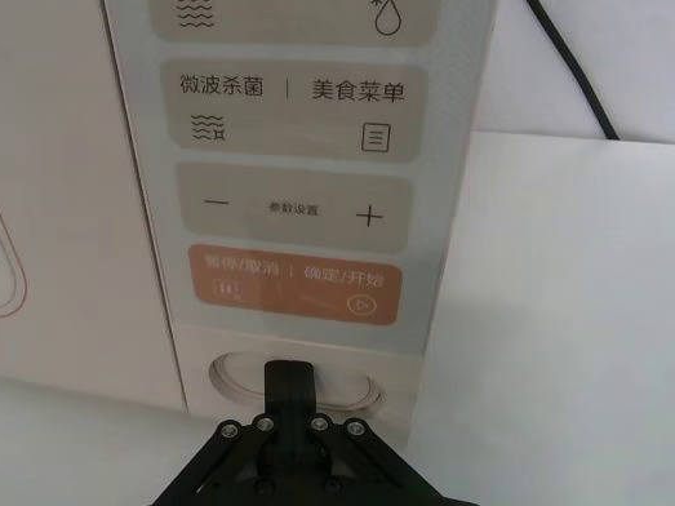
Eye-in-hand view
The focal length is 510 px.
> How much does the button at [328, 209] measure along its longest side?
around 5.8 centimeters
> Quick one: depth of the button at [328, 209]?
around 12.5 centimeters
